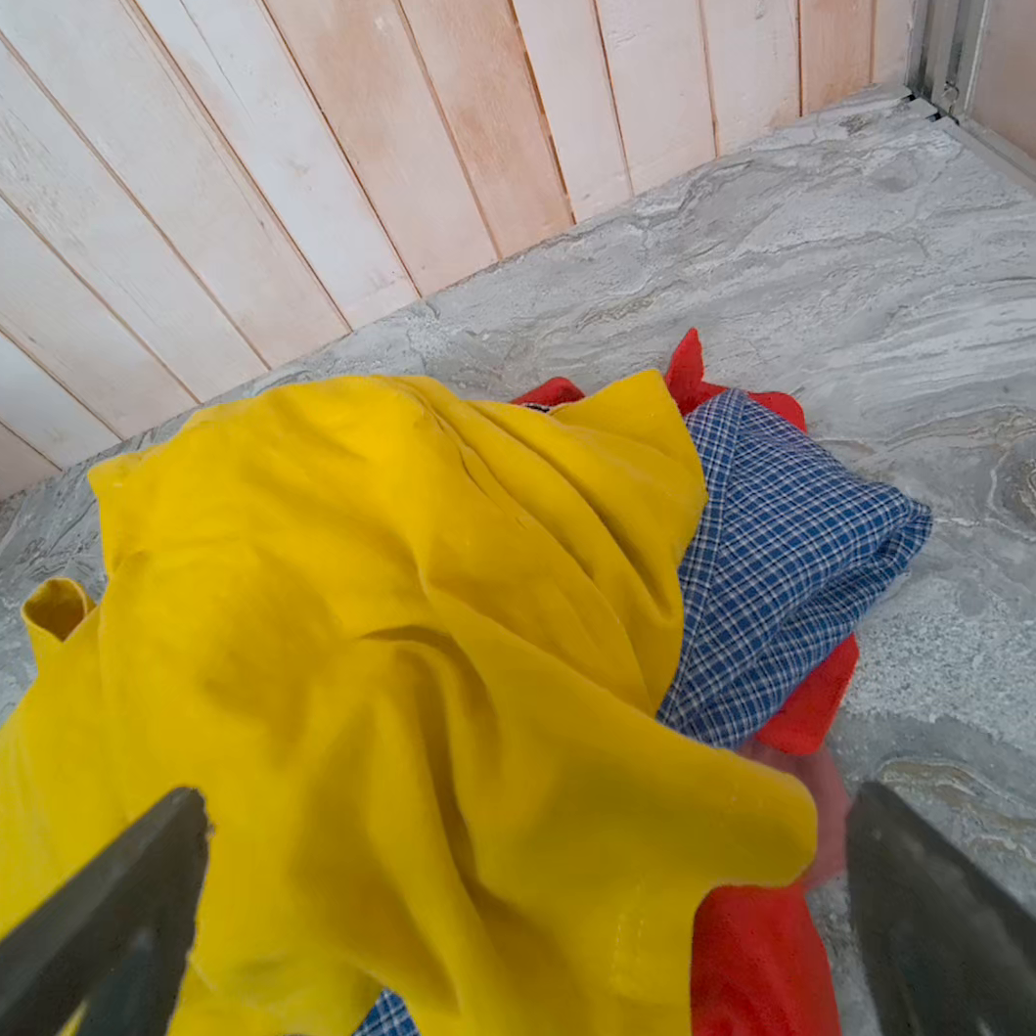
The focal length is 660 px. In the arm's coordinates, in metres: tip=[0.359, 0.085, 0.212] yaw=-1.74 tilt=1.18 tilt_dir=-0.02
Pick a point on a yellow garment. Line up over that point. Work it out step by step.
Yellow garment: at (390, 633)
Where the gripper would land: (654, 904)
Error right in the image ≈ -0.058 m
Error up in the image ≈ 0.060 m
Image right, in the arm's axes = (cos(yaw), sin(yaw)) = (cos(-1.74), sin(-1.74)) = (-0.168, -0.986)
Image up, in the arm's axes = (-sin(yaw), cos(yaw)) = (0.986, -0.168)
Move = error right · image right + error up · image up = -0.058 · (-0.168, -0.986) + 0.060 · (0.986, -0.168) = (0.069, 0.047) m
Goal = tip + move = (0.359, 0.085) + (0.069, 0.047) = (0.428, 0.132) m
Distance to move = √(0.069² + 0.047²) = 0.083 m
Already lined up (within 0.02 m)? 0.083 ≥ 0.02, so no
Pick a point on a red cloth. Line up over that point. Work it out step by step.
Red cloth: at (747, 970)
Where the gripper would land: (654, 904)
Error right in the image ≈ 0.017 m
Error up in the image ≈ -0.011 m
Image right, in the arm's axes = (cos(yaw), sin(yaw)) = (cos(-1.74), sin(-1.74)) = (-0.168, -0.986)
Image up, in the arm's axes = (-sin(yaw), cos(yaw)) = (0.986, -0.168)
Move = error right · image right + error up · image up = 0.017 · (-0.168, -0.986) + (-0.011) · (0.986, -0.168) = (-0.014, -0.015) m
Goal = tip + move = (0.359, 0.085) + (-0.014, -0.015) = (0.345, 0.070) m
Distance to move = √((-0.014)² + (-0.015)²) = 0.021 m
Already lined up (within 0.02 m)? 0.021 ≥ 0.02, so no
